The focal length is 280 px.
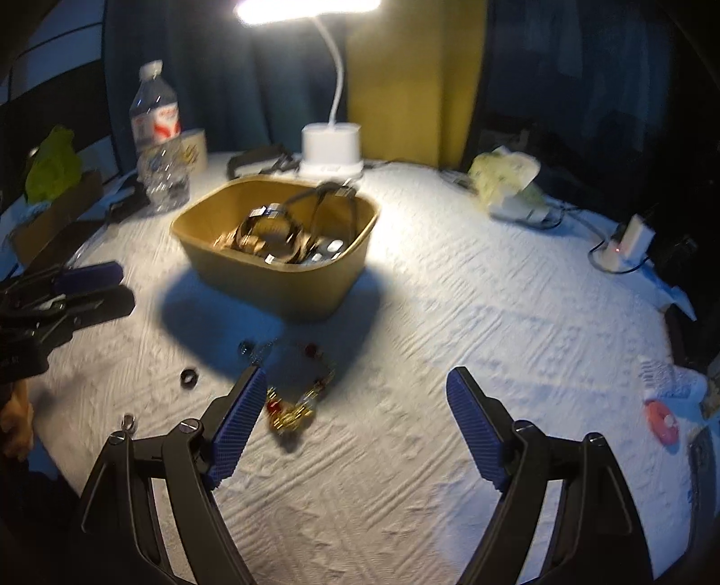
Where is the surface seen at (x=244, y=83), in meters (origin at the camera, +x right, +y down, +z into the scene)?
(-0.215, -0.406, 0.375)

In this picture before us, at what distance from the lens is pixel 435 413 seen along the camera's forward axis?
148 mm

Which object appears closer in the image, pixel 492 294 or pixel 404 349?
pixel 404 349

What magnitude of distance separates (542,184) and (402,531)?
562mm

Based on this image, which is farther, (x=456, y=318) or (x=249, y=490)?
(x=456, y=318)

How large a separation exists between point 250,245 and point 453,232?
212 millimetres

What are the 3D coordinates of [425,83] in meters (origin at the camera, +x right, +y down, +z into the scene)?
(0.105, -0.328, 0.319)

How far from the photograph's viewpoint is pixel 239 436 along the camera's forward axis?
8.2 centimetres

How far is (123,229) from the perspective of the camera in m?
0.29

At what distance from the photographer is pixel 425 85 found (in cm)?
32.2

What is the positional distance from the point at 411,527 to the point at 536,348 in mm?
154

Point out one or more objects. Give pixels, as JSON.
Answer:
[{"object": "gold bracelet", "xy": [299, 394]}, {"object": "dark ring", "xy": [189, 377]}]

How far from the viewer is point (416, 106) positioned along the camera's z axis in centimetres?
35.7

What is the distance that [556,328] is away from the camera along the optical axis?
0.19 meters

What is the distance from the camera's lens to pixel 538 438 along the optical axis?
6.3 centimetres

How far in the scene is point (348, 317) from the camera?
0.654 ft

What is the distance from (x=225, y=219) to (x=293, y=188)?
0.258ft

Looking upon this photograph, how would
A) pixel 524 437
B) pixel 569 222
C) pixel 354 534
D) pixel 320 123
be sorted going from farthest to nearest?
pixel 320 123 > pixel 569 222 > pixel 354 534 > pixel 524 437
